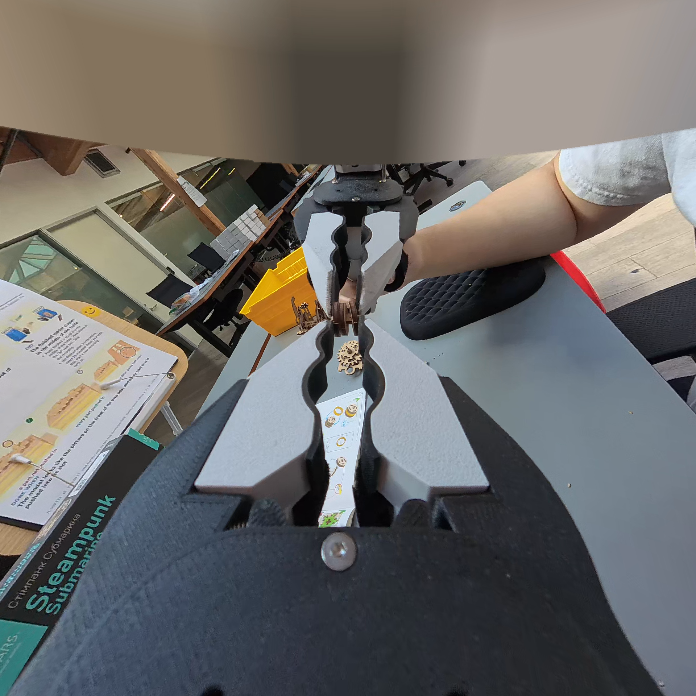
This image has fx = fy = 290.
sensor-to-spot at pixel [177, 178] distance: 4140 mm
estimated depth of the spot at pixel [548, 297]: 318 mm
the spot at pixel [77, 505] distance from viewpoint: 265 mm
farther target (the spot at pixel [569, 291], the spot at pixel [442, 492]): the spot at pixel [569, 291]
